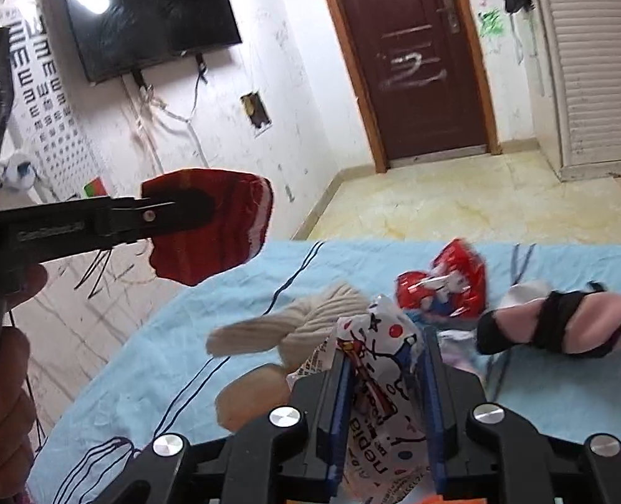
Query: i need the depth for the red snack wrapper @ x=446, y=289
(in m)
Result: Around 0.24 m.
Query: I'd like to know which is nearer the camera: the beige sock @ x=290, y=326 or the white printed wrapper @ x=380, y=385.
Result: The white printed wrapper.
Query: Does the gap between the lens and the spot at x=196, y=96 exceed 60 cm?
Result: Yes.
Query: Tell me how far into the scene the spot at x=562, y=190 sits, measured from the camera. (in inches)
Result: Around 66 in.
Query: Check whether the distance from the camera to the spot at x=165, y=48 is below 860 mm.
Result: No.
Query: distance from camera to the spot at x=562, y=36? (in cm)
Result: Around 134 cm.
